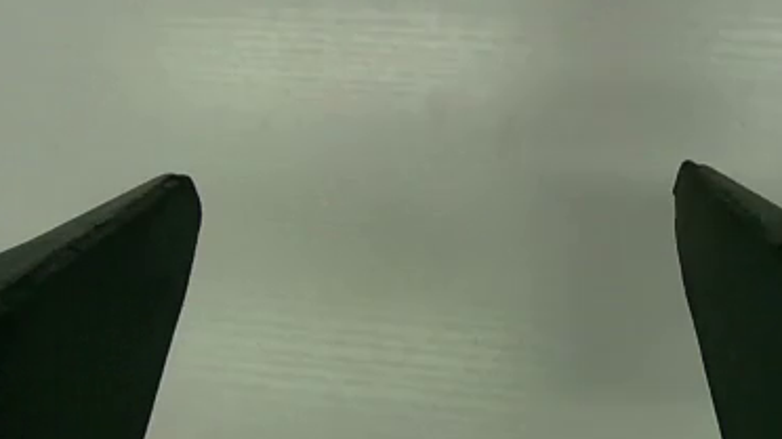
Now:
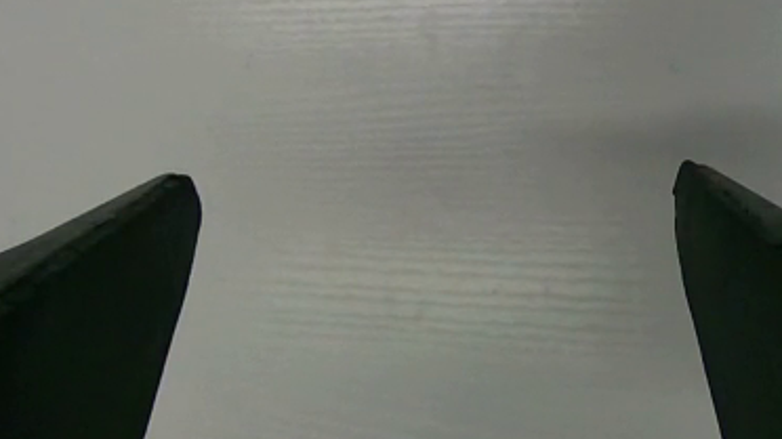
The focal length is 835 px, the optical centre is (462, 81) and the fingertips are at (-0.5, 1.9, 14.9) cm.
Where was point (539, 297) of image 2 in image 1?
[515, 348]
